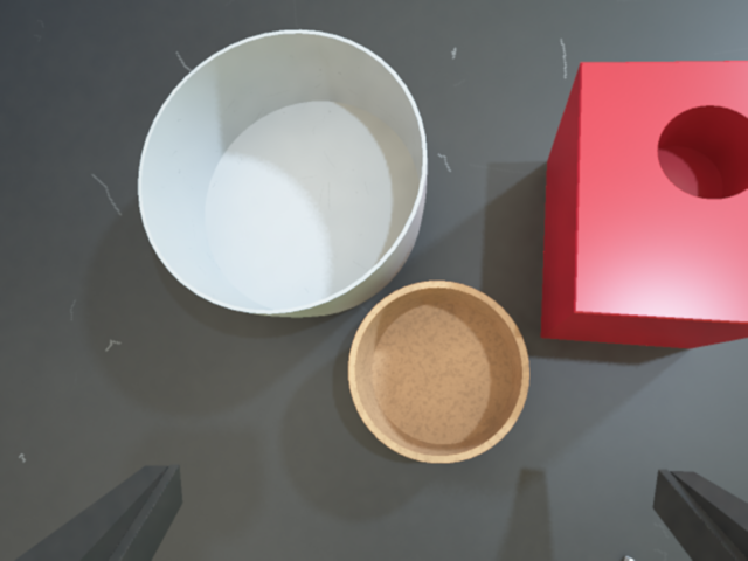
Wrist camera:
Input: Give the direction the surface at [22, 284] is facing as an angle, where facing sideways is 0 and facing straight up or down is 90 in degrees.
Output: 90 deg.
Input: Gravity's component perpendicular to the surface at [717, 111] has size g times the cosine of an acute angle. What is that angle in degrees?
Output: 89 deg.
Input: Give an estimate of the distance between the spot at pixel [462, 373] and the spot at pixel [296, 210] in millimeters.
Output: 93 mm.
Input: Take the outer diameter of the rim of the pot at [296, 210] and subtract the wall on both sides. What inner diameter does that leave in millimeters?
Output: 100 mm.
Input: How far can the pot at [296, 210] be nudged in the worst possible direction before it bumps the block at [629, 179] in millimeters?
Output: 43 mm.
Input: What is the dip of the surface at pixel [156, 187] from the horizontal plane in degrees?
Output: 86 deg.
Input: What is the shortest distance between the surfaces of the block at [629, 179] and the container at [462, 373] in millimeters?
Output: 10 mm.
